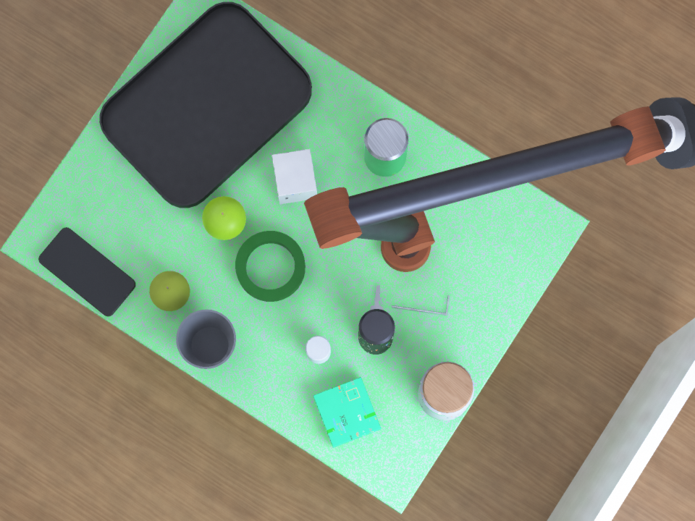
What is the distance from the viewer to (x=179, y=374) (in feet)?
11.414

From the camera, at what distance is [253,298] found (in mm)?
2873

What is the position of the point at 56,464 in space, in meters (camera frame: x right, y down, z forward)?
(-0.539, 0.378, 3.452)

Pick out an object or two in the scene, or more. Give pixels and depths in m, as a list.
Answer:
- tray (205,104): 2.921 m

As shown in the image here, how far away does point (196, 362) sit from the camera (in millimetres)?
2808

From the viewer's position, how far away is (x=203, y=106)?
292.1 cm

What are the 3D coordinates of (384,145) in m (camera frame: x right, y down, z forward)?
(0.055, -0.172, 2.788)

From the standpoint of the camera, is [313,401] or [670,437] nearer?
[313,401]

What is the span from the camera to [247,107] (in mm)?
2921

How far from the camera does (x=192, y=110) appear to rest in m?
2.920

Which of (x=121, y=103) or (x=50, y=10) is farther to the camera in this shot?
(x=50, y=10)

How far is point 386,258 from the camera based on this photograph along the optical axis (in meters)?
2.850

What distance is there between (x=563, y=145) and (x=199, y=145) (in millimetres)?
654

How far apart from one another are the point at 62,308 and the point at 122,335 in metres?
0.125

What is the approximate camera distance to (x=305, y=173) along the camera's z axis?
9.317 ft

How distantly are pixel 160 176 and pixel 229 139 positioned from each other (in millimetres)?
123

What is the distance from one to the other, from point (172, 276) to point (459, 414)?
48.2 centimetres

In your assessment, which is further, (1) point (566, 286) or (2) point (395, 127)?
(1) point (566, 286)
